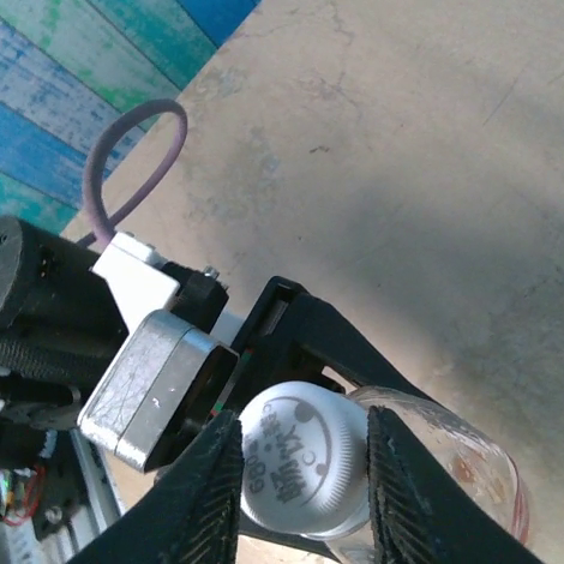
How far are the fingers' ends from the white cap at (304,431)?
~0.1 cm
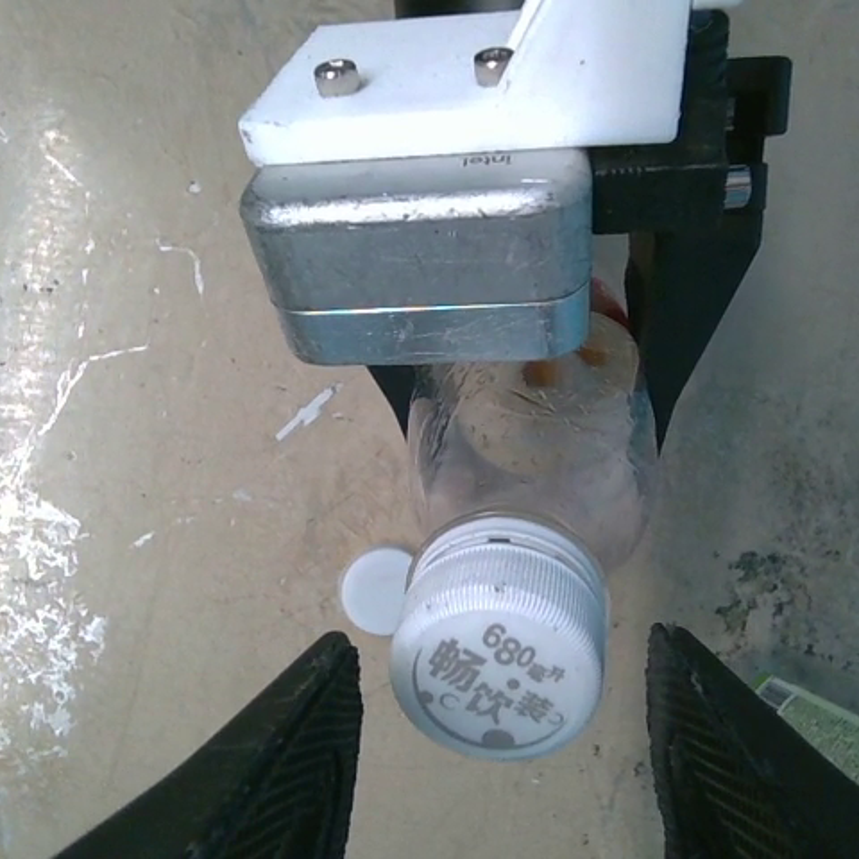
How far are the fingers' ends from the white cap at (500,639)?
~0.8 cm
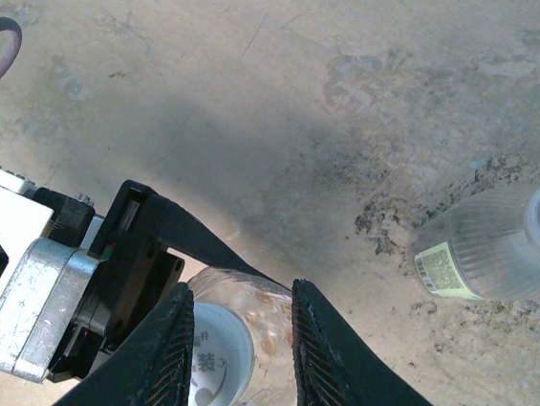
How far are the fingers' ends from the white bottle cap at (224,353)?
~3.1 cm
